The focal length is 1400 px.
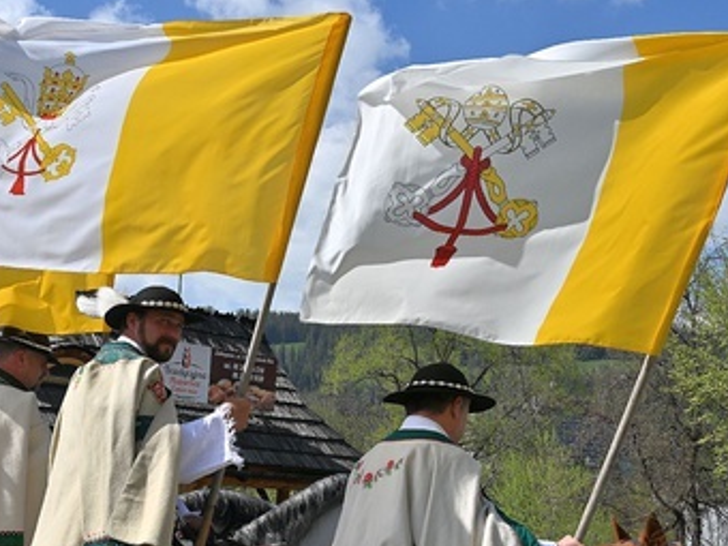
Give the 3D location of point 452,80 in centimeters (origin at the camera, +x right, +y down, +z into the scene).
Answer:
(41, -89, 658)

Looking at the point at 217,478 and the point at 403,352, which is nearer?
the point at 217,478

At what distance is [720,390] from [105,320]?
102ft

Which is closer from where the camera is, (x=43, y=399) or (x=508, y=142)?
(x=508, y=142)

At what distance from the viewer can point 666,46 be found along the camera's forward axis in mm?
6542

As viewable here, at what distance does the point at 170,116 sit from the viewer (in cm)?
683

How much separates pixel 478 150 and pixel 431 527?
2219mm

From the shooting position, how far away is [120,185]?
6711 mm

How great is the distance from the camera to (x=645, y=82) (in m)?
6.49

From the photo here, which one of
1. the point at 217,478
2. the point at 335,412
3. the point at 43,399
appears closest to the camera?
the point at 217,478

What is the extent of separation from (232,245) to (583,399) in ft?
119

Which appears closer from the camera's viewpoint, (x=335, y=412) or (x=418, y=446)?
(x=418, y=446)

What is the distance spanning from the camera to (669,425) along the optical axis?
1534 inches

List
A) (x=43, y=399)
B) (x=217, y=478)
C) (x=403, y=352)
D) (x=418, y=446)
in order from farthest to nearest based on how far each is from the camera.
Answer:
(x=403, y=352) → (x=43, y=399) → (x=217, y=478) → (x=418, y=446)

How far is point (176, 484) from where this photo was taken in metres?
5.31

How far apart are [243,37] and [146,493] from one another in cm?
262

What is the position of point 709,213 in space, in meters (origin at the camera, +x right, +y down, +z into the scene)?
(1.53, -0.26, 6.26)

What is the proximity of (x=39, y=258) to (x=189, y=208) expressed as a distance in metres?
0.75

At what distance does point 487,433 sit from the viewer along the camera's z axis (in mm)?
41440

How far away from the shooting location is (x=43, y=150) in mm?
6862

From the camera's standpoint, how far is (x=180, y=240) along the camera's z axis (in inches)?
258

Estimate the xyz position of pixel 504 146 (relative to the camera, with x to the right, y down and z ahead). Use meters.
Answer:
(0.64, -0.58, 6.47)

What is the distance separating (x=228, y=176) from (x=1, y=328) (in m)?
1.69
